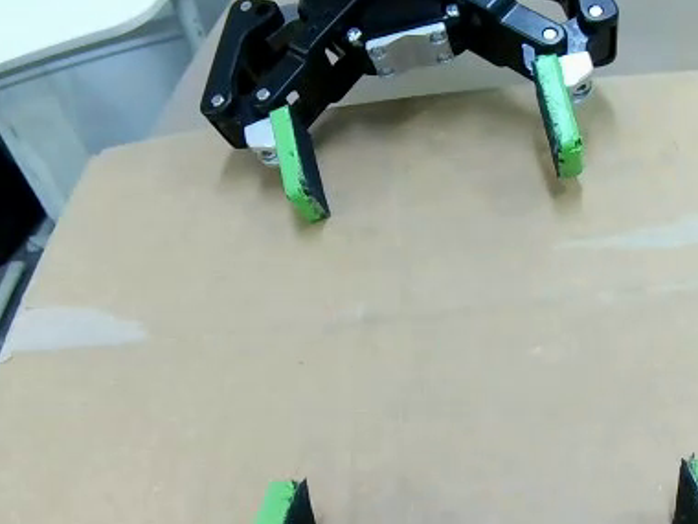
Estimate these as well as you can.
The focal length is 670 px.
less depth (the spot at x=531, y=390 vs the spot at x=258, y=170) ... The spot at x=531, y=390
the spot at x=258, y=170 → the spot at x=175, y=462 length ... 129 mm
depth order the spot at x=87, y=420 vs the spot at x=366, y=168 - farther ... The spot at x=366, y=168
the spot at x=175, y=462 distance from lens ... 177 mm
